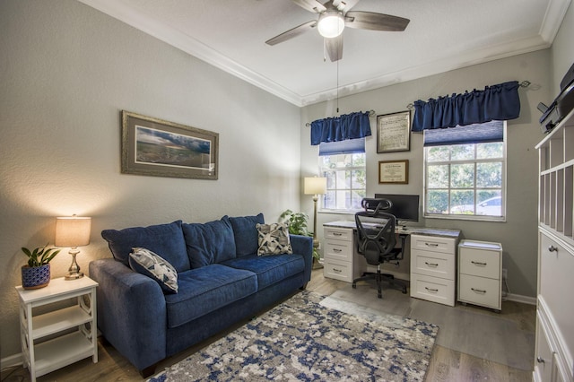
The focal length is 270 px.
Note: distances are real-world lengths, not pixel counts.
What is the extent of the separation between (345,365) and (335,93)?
371cm

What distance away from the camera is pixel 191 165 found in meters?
3.04

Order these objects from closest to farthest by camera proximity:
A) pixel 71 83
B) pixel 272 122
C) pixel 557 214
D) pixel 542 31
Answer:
pixel 557 214 → pixel 71 83 → pixel 542 31 → pixel 272 122

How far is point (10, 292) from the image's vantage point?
1.89m

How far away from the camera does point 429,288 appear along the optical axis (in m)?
2.99

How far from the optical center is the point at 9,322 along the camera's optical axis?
74.5 inches

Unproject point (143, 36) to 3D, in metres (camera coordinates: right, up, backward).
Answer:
(-1.41, 1.51, -2.61)

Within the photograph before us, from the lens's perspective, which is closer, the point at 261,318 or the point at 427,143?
the point at 261,318

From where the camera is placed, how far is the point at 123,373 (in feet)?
5.87

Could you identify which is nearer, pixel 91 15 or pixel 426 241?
pixel 91 15

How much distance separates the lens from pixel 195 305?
1.95 m

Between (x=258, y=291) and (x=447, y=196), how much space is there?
2.66 meters

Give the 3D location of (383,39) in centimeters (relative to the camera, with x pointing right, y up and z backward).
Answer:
(104, 162, -286)

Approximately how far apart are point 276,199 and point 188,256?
1890 mm

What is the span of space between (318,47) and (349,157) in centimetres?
181

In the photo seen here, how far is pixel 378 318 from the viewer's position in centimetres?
254

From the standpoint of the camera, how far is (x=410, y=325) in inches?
95.4

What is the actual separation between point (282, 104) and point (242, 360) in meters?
3.60

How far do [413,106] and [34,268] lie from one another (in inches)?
166

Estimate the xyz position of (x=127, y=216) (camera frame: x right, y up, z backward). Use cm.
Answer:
(-150, -24, -251)

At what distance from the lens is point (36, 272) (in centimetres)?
179

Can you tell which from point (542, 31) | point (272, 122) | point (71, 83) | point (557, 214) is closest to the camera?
point (557, 214)
